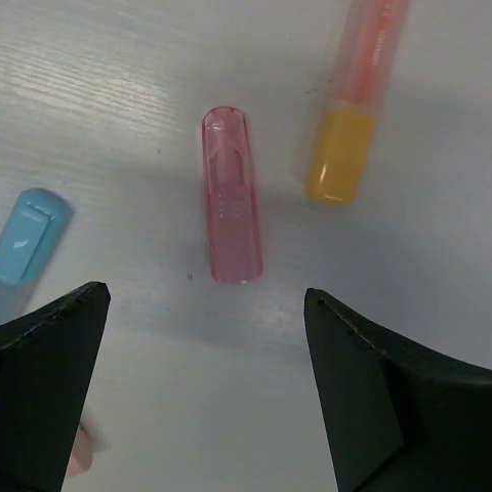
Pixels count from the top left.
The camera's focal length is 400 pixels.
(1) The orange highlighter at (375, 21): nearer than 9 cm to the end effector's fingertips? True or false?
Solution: false
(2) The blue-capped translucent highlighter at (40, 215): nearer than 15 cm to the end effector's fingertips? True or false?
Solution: true
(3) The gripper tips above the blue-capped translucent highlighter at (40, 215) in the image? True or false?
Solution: false
